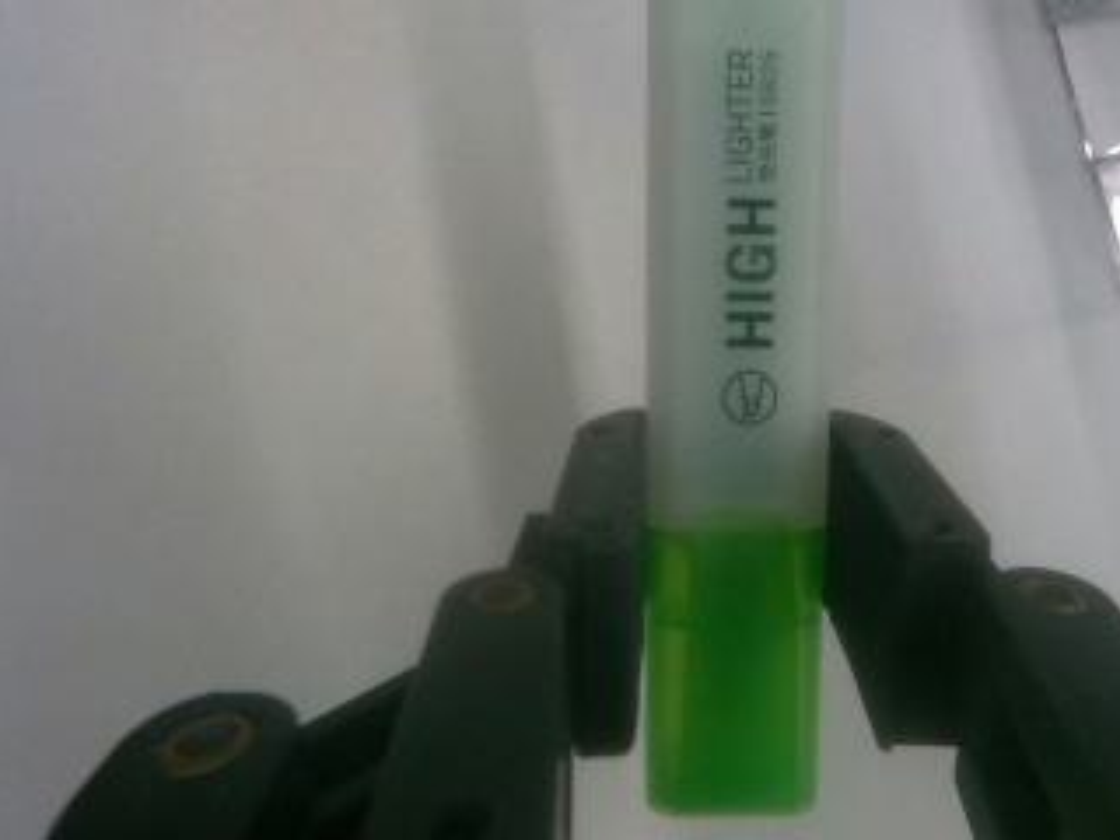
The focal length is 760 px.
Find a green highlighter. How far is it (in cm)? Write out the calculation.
Pixel: (743, 54)
Edge pixels: (649, 407), (827, 407)
Size in pixels = 827 - 649 = 178 px
Actual size ≈ 1.9 cm
Distance from the camera = focal length · actual size / size in pixels = 760 · 1.9 / 178 = 8.1 cm
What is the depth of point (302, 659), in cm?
14.3
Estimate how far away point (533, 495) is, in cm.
15.9
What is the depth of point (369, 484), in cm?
14.9
